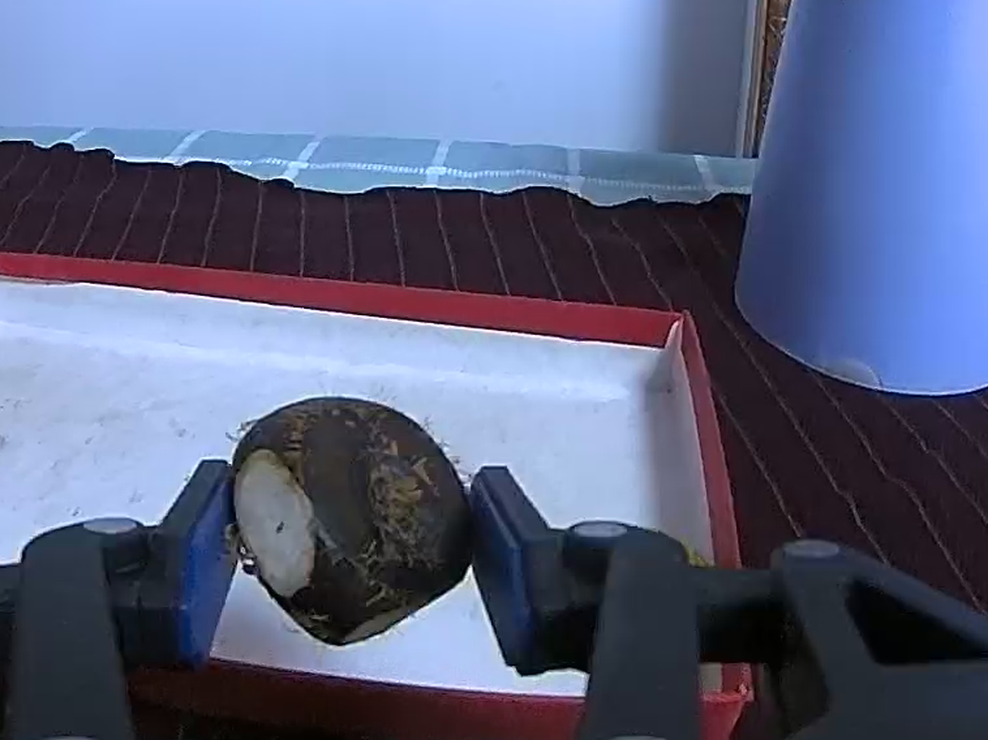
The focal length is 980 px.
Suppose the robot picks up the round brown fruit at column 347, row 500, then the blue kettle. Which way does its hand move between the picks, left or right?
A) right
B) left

A

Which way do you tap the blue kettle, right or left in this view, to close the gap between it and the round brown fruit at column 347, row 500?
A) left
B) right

A

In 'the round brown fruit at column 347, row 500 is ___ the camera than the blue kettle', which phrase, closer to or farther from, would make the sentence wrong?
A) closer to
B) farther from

B

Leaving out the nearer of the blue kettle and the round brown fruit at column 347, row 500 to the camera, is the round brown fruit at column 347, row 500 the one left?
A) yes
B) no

B

